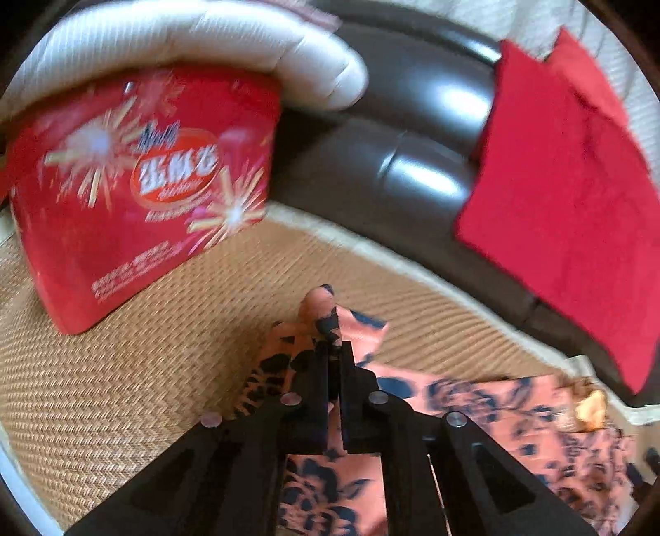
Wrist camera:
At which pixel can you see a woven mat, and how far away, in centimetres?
124,370, 14.6 centimeters
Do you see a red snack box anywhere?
yes
